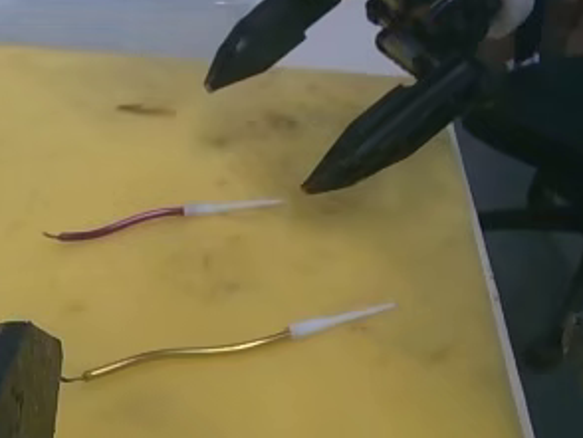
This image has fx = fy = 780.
> If I'm looking through this camera, how far away is the surface at 461,90?
Approximately 29.7 cm.
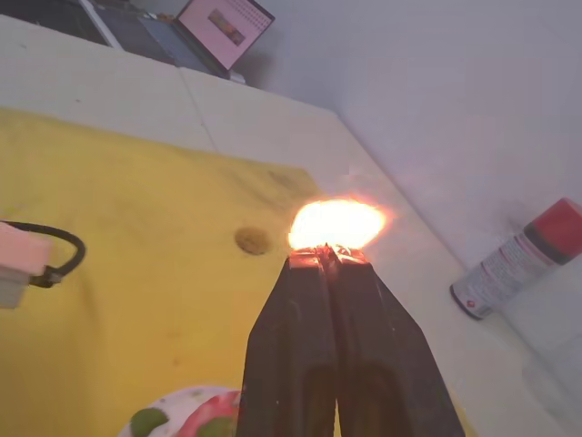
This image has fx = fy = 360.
> If I'm looking through this camera, how far away is the surface at 252,243?
Approximately 36.0 cm.
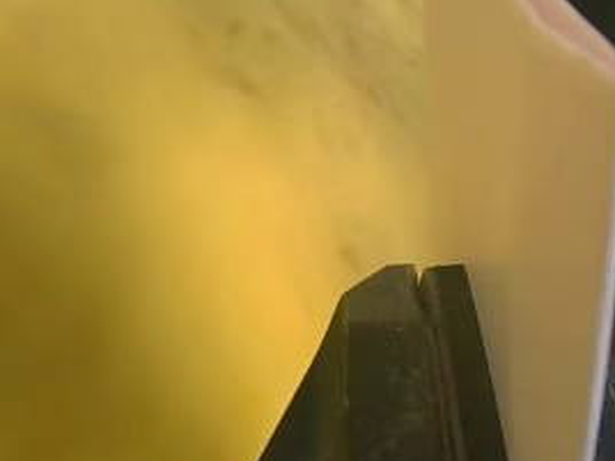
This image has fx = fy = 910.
> If I'm looking through this camera, how far away is the surface at 306,17?
Approximately 26.6 cm.
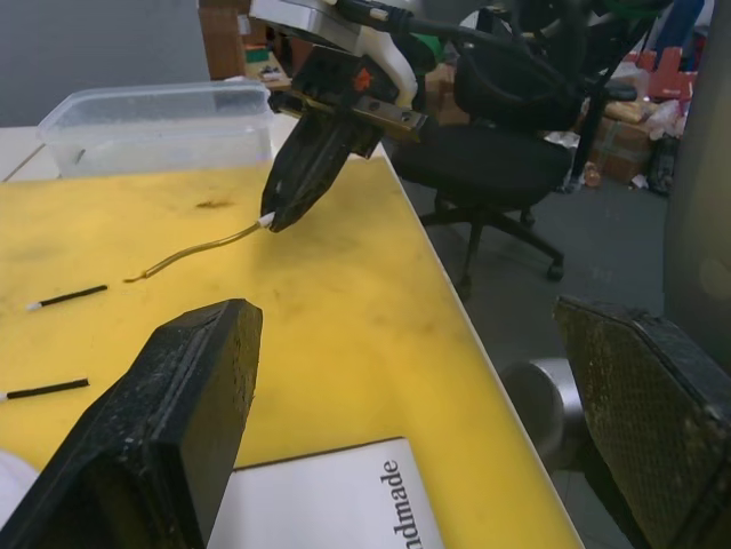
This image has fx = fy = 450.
> If I'm looking through this camera, how far away is the surface at 383,203?
Approximately 36.1 cm.
